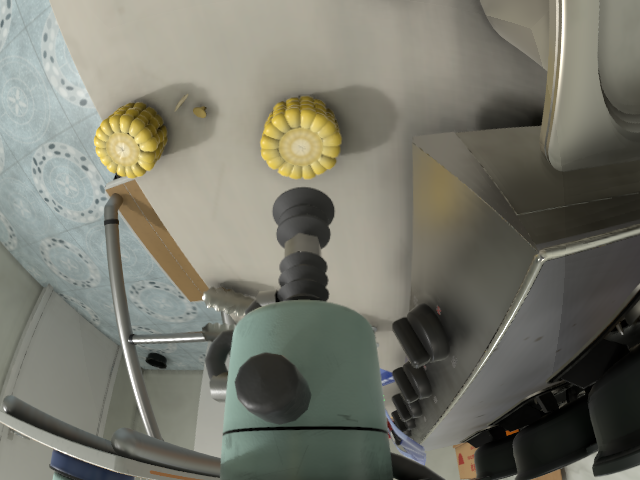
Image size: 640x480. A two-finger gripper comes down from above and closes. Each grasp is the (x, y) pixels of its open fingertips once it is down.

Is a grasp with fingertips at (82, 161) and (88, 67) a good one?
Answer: No

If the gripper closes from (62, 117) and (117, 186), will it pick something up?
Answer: No

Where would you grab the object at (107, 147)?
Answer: [[102, 101], [171, 168]]

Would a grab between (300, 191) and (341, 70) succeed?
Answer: Yes

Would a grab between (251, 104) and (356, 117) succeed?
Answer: Yes

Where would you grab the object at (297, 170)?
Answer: [[245, 132], [356, 134]]

